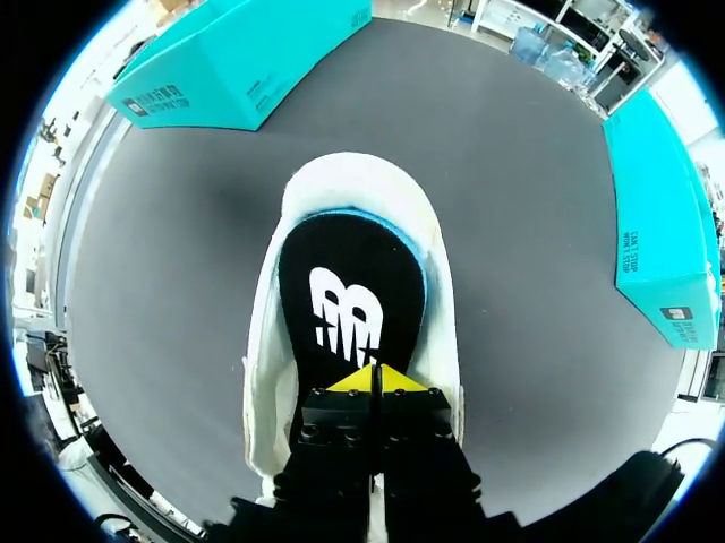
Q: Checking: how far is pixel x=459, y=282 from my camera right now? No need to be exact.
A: About 7 in.
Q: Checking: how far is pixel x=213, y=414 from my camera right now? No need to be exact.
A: About 6 in.
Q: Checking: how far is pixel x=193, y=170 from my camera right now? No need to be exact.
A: About 7 in.
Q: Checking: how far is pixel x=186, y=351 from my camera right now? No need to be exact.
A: About 7 in.
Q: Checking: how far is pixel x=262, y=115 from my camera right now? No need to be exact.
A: About 7 in.
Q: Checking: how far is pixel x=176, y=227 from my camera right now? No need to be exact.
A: About 7 in.
